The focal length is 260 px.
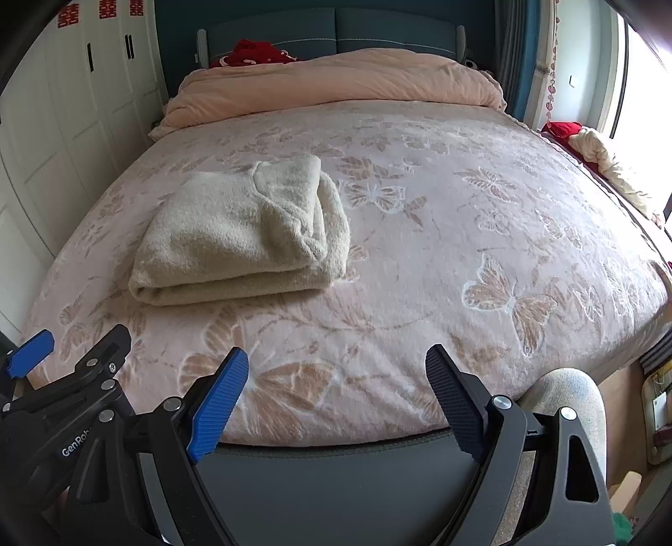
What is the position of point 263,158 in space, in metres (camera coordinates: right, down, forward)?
(-0.161, -0.268, 0.504)

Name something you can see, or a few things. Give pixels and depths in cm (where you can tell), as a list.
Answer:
- window [642, 84]
- sweater [235, 235]: 23.6 cm

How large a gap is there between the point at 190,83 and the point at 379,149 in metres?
1.191

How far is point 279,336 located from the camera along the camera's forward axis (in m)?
0.237

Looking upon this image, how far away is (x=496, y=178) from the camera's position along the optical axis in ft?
1.499

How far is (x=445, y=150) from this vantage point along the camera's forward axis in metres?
0.539

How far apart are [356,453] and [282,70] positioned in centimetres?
122.8

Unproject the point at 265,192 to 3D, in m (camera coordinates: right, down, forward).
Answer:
(-0.084, -0.104, 0.282)

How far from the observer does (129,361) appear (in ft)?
0.696

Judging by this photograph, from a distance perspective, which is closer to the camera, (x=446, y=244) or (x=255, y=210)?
(x=255, y=210)

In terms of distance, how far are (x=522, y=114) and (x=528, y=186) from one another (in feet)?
5.407

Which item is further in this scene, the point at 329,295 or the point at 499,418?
the point at 329,295

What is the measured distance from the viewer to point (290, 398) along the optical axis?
8.15 inches

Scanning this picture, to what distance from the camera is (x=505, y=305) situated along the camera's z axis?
0.252 m

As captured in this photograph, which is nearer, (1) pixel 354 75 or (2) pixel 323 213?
(2) pixel 323 213

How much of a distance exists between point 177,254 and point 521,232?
1.542 ft

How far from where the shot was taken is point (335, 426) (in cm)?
20.1

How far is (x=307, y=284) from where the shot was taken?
25.2 centimetres
